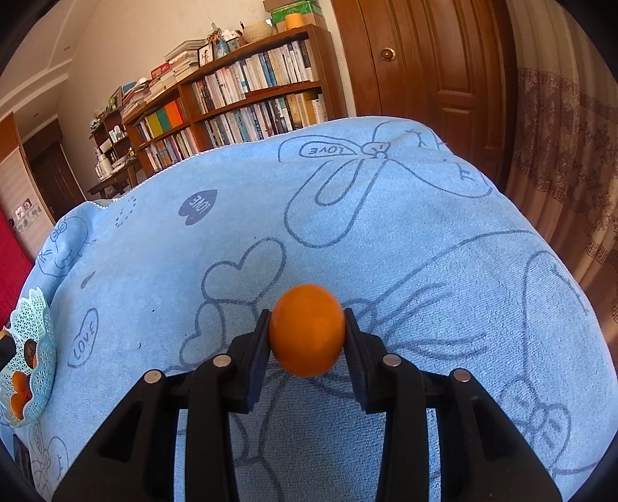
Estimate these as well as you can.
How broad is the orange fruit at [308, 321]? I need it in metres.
0.033 m
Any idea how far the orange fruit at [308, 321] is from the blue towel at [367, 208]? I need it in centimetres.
14.0 cm
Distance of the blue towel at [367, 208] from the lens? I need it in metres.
0.206 m
